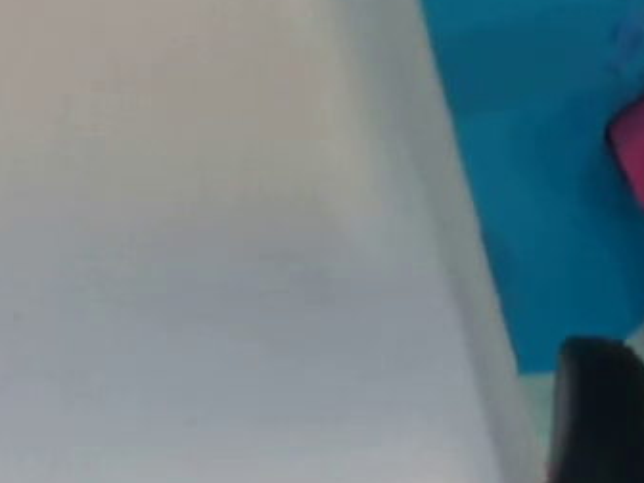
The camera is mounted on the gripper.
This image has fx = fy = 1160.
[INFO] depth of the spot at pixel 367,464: 152mm
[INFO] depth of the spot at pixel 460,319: 144mm
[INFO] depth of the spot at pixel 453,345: 146mm
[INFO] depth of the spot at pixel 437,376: 148mm
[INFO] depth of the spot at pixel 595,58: 127mm
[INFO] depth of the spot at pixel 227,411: 151mm
